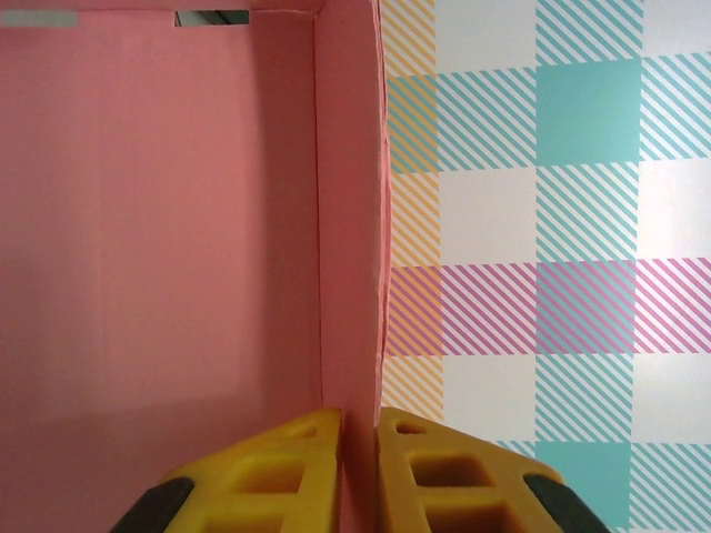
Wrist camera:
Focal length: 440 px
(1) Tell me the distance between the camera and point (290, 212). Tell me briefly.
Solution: 0.122 m from the camera.
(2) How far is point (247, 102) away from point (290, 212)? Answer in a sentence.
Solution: It comes to 0.032 m.
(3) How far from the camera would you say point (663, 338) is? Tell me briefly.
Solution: 0.397 m, roughly.
